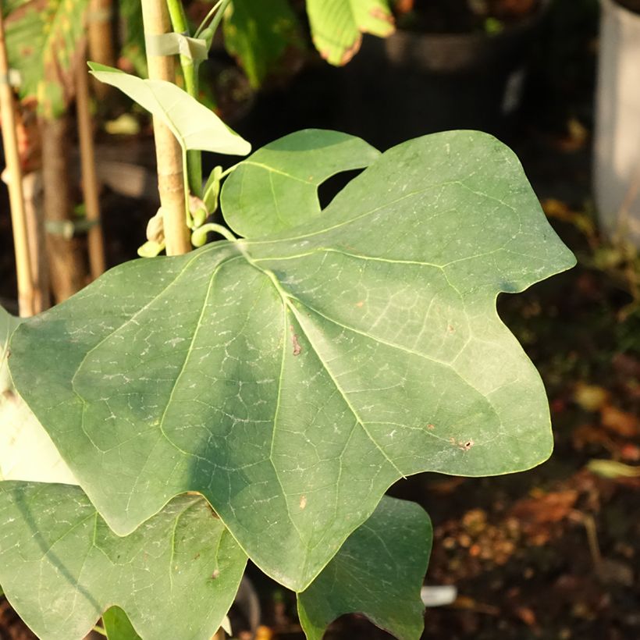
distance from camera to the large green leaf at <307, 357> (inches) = 21.0
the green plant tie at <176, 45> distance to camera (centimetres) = 54.5
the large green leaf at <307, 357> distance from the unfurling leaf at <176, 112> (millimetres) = 97
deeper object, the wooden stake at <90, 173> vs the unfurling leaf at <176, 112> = wooden stake
